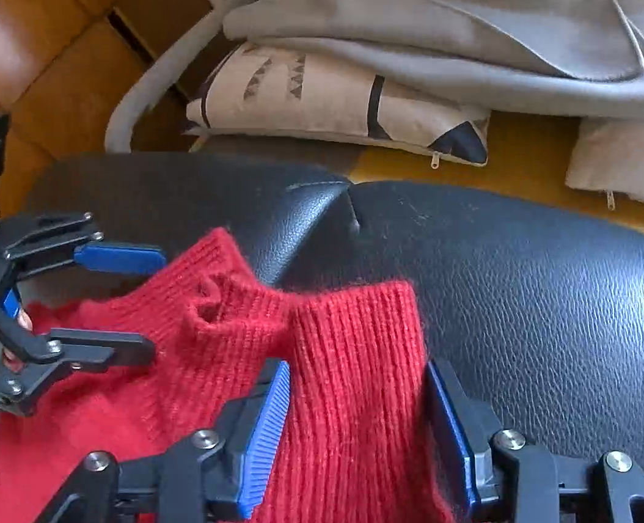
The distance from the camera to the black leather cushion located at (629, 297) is 11.7 centimetres.
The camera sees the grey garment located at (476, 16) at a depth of 32.3 centimetres.
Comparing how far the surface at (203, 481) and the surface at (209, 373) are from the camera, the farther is the surface at (209, 373).
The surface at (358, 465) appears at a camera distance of 10.9 centimetres.
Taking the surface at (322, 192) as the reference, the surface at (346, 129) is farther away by 21.9 centimetres.
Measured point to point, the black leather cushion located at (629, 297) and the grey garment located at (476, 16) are 35.3 centimetres apart.
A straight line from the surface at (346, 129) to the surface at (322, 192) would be 25.1 centimetres long.
